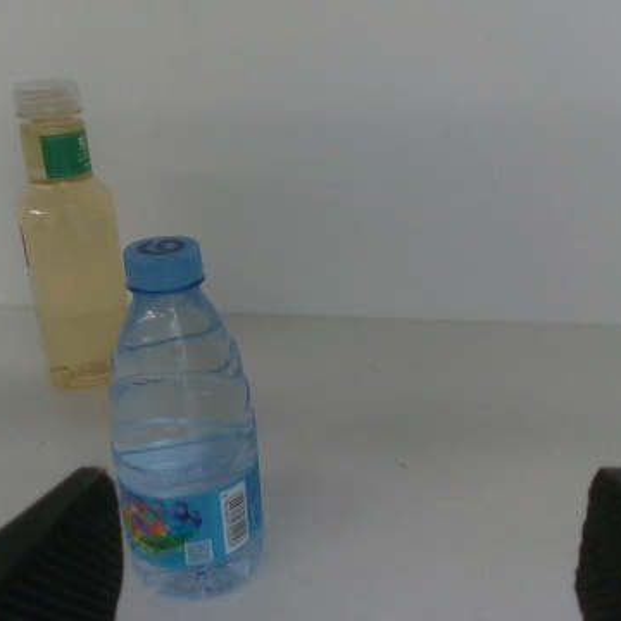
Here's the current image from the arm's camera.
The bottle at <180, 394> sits 32.0cm from the camera.
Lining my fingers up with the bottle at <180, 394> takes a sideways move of 6.2cm to the left.
